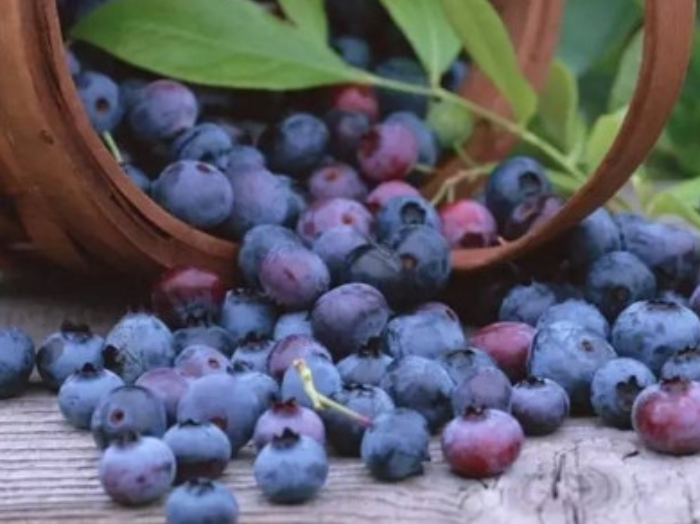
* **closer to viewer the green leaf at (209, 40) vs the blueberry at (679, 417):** The blueberry
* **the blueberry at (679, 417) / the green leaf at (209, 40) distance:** 14.4 centimeters
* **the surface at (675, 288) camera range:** 53.5 centimeters
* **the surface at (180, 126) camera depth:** 54.9 centimeters
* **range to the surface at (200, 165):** 53.1 centimeters
